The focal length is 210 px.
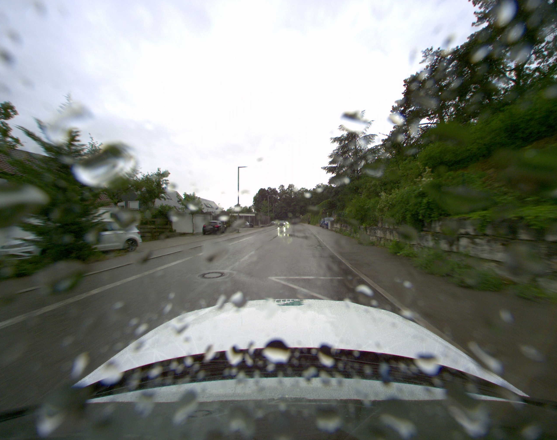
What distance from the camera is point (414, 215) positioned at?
7.50 m

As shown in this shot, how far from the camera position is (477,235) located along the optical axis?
16.6 ft

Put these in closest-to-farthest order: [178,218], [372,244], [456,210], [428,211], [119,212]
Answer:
[456,210]
[428,211]
[372,244]
[119,212]
[178,218]

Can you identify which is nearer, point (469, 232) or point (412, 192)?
point (469, 232)

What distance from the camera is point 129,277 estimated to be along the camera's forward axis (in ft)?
19.2

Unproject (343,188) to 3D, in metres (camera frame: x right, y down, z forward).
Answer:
(8.04, -3.83, 25.90)

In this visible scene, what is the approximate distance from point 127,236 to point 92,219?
292cm

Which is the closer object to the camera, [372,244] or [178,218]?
[372,244]

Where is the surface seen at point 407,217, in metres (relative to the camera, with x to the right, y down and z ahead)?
(4.60, -0.08, 7.39)

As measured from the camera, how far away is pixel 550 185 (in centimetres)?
428

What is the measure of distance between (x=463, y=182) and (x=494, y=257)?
9.04 ft

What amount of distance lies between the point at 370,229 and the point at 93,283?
482 inches

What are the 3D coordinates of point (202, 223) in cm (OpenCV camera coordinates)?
(-887, 37, 2511)

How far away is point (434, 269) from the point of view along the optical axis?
5302 mm

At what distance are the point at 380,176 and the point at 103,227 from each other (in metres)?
19.0

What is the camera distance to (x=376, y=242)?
11.1 m

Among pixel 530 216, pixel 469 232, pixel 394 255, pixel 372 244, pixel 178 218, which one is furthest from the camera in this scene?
pixel 178 218

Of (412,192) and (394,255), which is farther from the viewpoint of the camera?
(394,255)

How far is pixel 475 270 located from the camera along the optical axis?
14.3 feet

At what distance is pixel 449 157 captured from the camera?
11.0m

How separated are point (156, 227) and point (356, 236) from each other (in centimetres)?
1968

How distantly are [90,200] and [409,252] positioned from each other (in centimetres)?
1120

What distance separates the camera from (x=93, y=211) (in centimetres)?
757
